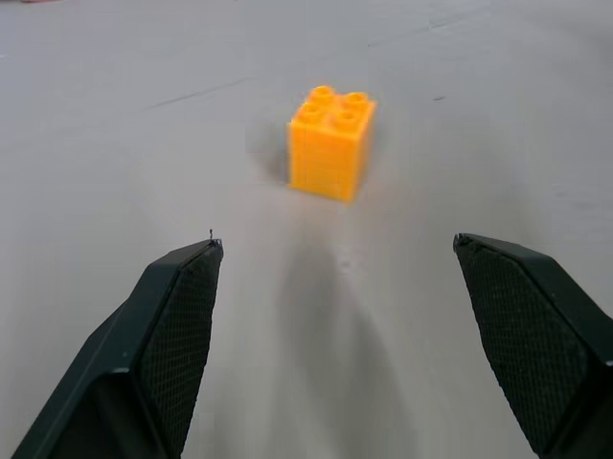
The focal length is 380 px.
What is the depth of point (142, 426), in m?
0.06
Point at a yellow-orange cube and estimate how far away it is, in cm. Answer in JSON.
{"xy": [330, 143], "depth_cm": 16.5}
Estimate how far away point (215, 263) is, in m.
0.10
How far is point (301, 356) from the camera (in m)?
0.14
